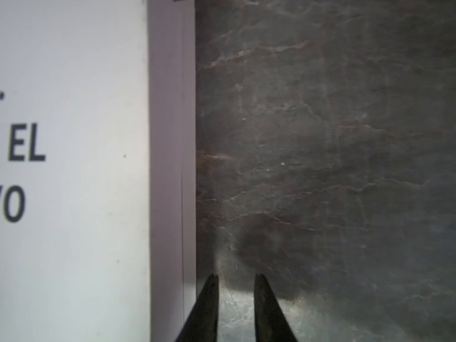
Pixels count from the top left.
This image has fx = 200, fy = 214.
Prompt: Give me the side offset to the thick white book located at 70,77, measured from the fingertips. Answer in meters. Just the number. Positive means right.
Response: -0.063

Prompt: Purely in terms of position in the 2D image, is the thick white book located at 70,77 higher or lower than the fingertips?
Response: higher

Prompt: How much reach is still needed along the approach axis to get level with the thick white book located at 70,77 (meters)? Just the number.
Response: 0.024

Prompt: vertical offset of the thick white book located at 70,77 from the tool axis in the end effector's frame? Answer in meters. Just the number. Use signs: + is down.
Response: -0.083

